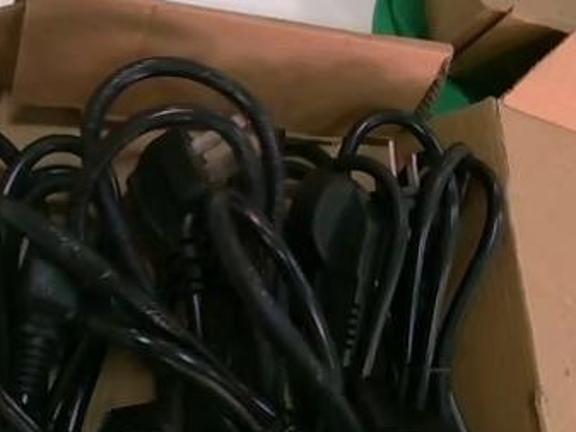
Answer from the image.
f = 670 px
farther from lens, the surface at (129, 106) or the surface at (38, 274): surface at (129, 106)
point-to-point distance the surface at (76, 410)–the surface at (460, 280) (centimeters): 15.2
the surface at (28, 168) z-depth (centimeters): 22.3
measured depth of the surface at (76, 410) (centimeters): 21.3
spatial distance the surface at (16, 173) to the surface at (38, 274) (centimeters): 3.7
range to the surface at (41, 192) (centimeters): 22.6
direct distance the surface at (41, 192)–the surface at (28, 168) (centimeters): 1.0
